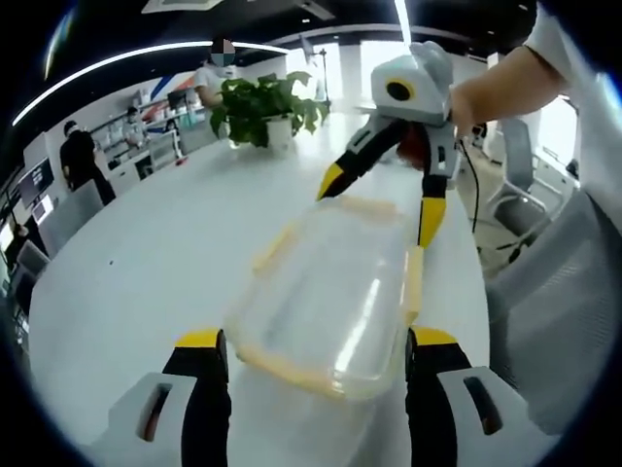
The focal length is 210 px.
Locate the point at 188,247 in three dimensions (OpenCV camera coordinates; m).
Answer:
(-0.203, 0.021, 0.280)

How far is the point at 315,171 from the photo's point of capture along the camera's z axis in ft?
1.544

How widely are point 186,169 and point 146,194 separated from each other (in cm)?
18.6

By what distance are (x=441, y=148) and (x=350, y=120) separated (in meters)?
1.253

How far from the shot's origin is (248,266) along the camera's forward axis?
24.5cm

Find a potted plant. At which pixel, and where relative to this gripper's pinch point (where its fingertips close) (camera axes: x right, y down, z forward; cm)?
(267, 106), offset (-13.7, -41.4, 37.3)

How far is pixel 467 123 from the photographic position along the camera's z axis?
6.79 inches

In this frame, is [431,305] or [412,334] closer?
[412,334]

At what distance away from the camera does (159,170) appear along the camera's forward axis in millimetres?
738

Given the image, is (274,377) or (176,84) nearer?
(274,377)

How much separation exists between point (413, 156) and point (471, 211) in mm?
1943

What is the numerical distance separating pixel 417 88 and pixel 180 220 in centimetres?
43.2

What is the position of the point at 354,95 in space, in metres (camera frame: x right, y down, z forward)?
(0.934, -3.441, 4.261)

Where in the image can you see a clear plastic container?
(326,291)

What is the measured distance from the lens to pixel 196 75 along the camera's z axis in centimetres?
86.4

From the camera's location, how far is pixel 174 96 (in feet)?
7.477

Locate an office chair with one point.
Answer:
(516, 175)

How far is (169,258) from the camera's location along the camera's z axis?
261 millimetres

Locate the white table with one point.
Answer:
[135, 263]

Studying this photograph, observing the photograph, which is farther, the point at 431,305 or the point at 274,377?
the point at 431,305

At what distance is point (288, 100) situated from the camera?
1.697ft
